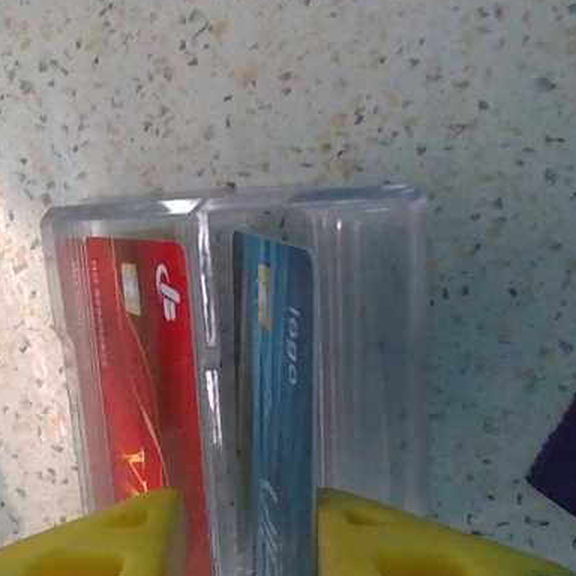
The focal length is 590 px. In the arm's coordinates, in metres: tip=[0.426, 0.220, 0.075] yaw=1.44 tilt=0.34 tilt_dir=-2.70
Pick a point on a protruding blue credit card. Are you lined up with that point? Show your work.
Protruding blue credit card: pixel (282, 564)
Going straight down, the gripper lands at: (249, 503)
Offset right in the image: about 0.005 m
Offset up in the image: about -0.010 m
Image right, in the arm's axes = (cos(yaw), sin(yaw)) = (cos(1.44), sin(1.44)) = (0.130, 0.991)
Image up, in the arm's axes = (-sin(yaw), cos(yaw)) = (-0.991, 0.130)
Move = offset right * image right + offset up * image up = 0.005 * (0.130, 0.991) + (-0.010) * (-0.991, 0.130) = (0.011, 0.004) m
Target = tip + move = (0.426, 0.220) + (0.011, 0.004) = (0.437, 0.224) m
Distance to move = sqrt(0.011^2 + 0.004^2) = 0.012 m
Lined up (within 0.02 m)? 0.012 < 0.02, so yes
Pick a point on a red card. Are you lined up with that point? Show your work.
Red card: pixel (141, 410)
Going straight down, the gripper lands at: (249, 503)
Offset right in the image: about -0.028 m
Offset up in the image: about 0.005 m
Image right, in the arm's axes = (cos(yaw), sin(yaw)) = (cos(1.44), sin(1.44)) = (0.130, 0.991)
Image up, in the arm's axes = (-sin(yaw), cos(yaw)) = (-0.991, 0.130)
Move = offset right * image right + offset up * image up = -0.028 * (0.130, 0.991) + 0.005 * (-0.991, 0.130) = (-0.009, -0.027) m
Target = tip + move = (0.426, 0.220) + (-0.009, -0.027) = (0.417, 0.193) m
Distance to move = sqrt((-0.009)^2 + (-0.027)^2) = 0.028 m
Lined up (within 0.02 m)? 0.028 >= 0.02, so no
